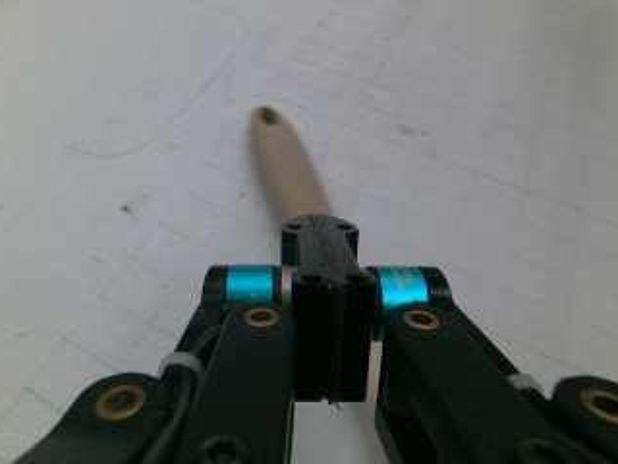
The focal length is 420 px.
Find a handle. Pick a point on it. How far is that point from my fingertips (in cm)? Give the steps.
Where the fingertips would meet: pixel (310, 259), depth ≈ 11.4 cm
Handle: pixel (284, 165), depth ≈ 19.4 cm
Ahead = object depth - fingertip depth = 19.4 - 11.4 = 8.0 cm
Right of the fingertips ≈ -0.5 cm
Down from the fingertips ≈ -3.8 cm
Distance = √(ahead² + right² + down²) = √(8.0² + (-0.5)² + (-3.8)²) = 8.9 cm
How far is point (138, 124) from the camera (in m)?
0.218
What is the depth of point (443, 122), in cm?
22.6
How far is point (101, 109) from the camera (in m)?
0.224
